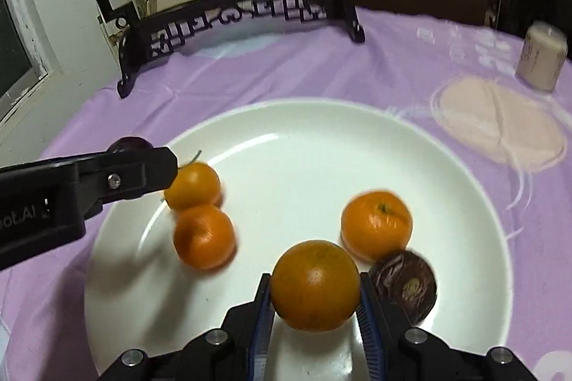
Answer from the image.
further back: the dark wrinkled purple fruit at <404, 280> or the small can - The small can.
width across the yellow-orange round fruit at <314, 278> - 34mm.
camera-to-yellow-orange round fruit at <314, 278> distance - 104mm.
